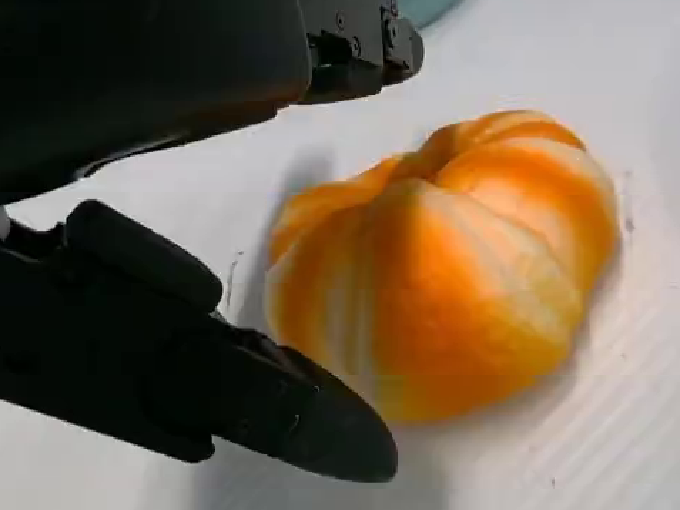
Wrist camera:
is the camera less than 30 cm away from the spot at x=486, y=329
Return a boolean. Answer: true
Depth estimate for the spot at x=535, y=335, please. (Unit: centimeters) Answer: 13.1 cm
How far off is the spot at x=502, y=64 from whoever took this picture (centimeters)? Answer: 23.5 cm
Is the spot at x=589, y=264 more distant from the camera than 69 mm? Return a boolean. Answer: true
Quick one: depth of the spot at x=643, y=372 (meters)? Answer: 0.144 m
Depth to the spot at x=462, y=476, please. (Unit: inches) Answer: 5.9 in
